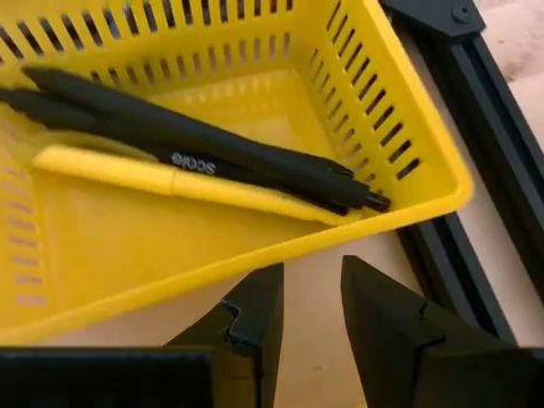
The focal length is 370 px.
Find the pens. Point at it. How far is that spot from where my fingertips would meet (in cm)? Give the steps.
Where the fingertips would meet: pixel (319, 269), depth ≈ 10.9 cm
Pens: pixel (194, 143), depth ≈ 15.7 cm
Ahead = object depth - fingertip depth = 15.7 - 10.9 = 4.8 cm
Right of the fingertips ≈ -4.8 cm
Down from the fingertips ≈ -4.5 cm
Total distance = √(ahead² + right² + down²) = √(4.8² + (-4.8)² + (-4.5)²) = 8.1 cm
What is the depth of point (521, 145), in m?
0.172
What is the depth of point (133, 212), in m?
0.165
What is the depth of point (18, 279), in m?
0.138
